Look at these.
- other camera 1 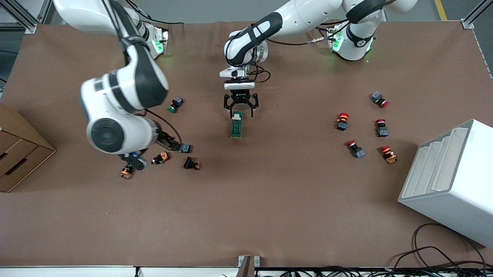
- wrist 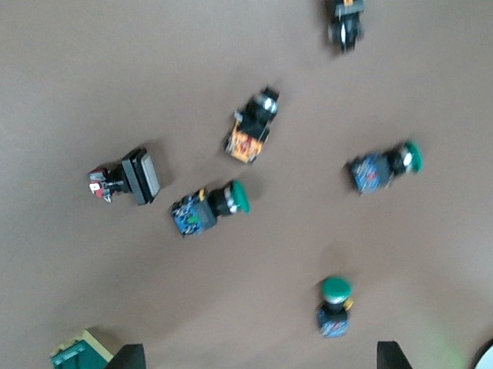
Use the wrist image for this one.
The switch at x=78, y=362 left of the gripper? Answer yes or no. Yes
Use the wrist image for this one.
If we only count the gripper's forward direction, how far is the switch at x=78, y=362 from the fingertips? 26 cm
